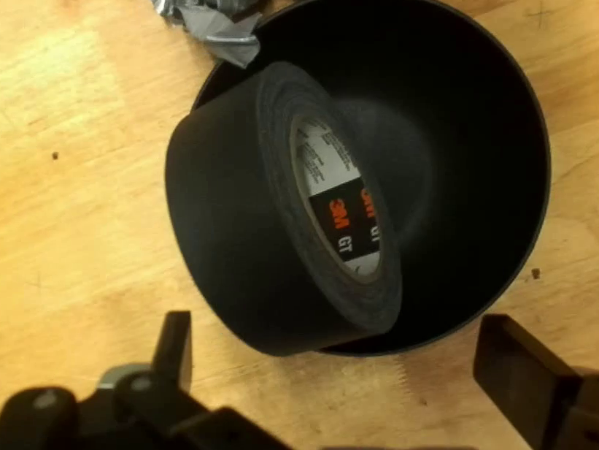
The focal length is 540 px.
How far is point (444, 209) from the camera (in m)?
0.305
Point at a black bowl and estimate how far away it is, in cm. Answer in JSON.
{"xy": [427, 84], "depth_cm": 28.8}
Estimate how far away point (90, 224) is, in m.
0.339
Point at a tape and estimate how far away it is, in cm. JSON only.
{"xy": [278, 207], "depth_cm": 18.6}
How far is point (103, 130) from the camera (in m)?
0.330
